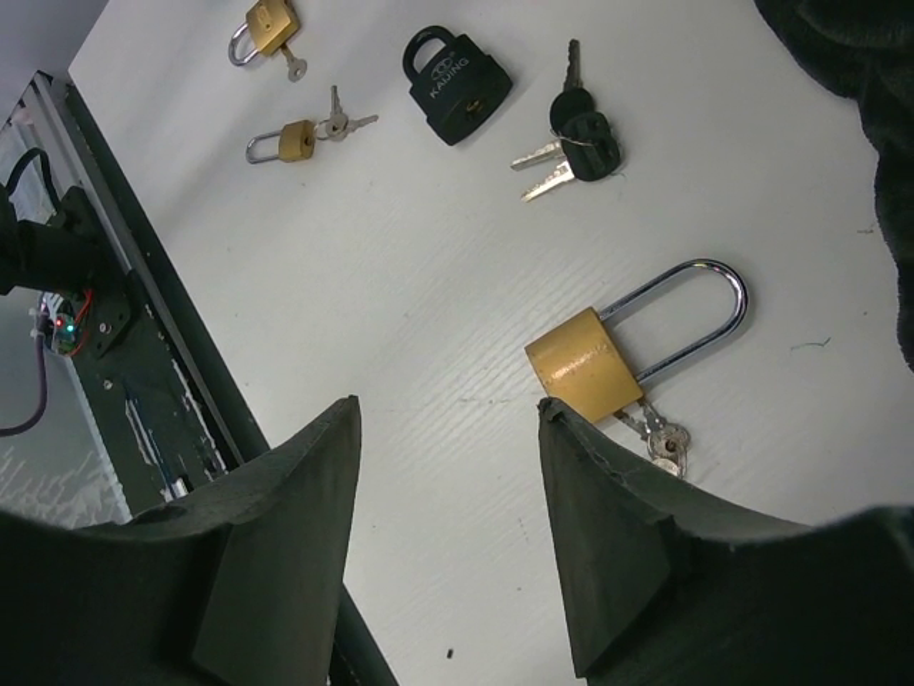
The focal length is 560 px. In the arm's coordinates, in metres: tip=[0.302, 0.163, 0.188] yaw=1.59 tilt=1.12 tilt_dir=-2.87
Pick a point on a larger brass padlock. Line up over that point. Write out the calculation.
Larger brass padlock: at (581, 370)
Going straight down, the gripper lands at: (600, 423)
Gap right in the picture ~ -0.005 m
Gap up in the picture ~ 0.027 m
Picture right, in the arm's axes = (cos(yaw), sin(yaw)) = (cos(1.59), sin(1.59)) = (-0.019, 1.000)
Picture up, in the arm's axes = (-sin(yaw), cos(yaw)) = (-1.000, -0.019)
Move = gap right * picture right + gap up * picture up = -0.005 * (-0.019, 1.000) + 0.027 * (-1.000, -0.019) = (-0.027, -0.006) m
New position = tip + move = (0.302, 0.163) + (-0.027, -0.006) = (0.275, 0.157) m
Length of the move = sqrt((-0.027)**2 + (-0.006)**2) = 0.028 m
Lined up already (within 0.02 m)? 0.028 >= 0.02, so no
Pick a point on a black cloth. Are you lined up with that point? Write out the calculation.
Black cloth: at (851, 43)
Going straight down, the gripper lands at: (600, 423)
Gap right in the picture ~ 0.122 m
Gap up in the picture ~ 0.147 m
Picture right, in the arm's axes = (cos(yaw), sin(yaw)) = (cos(1.59), sin(1.59)) = (-0.019, 1.000)
Picture up, in the arm's axes = (-sin(yaw), cos(yaw)) = (-1.000, -0.019)
Move = gap right * picture right + gap up * picture up = 0.122 * (-0.019, 1.000) + 0.147 * (-1.000, -0.019) = (-0.149, 0.119) m
New position = tip + move = (0.302, 0.163) + (-0.149, 0.119) = (0.153, 0.282) m
Length of the move = sqrt((-0.149)**2 + 0.119**2) = 0.191 m
Lined up (within 0.02 m)? 0.191 >= 0.02, so no
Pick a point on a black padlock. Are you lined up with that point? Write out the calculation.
Black padlock: at (461, 86)
Going straight down, the gripper lands at: (600, 423)
Gap right in the picture ~ -0.068 m
Gap up in the picture ~ 0.207 m
Picture right, in the arm's axes = (cos(yaw), sin(yaw)) = (cos(1.59), sin(1.59)) = (-0.019, 1.000)
Picture up, in the arm's axes = (-sin(yaw), cos(yaw)) = (-1.000, -0.019)
Move = gap right * picture right + gap up * picture up = -0.068 * (-0.019, 1.000) + 0.207 * (-1.000, -0.019) = (-0.206, -0.072) m
New position = tip + move = (0.302, 0.163) + (-0.206, -0.072) = (0.096, 0.091) m
Length of the move = sqrt((-0.206)**2 + (-0.072)**2) = 0.218 m
Lined up (within 0.02 m)? 0.218 >= 0.02, so no
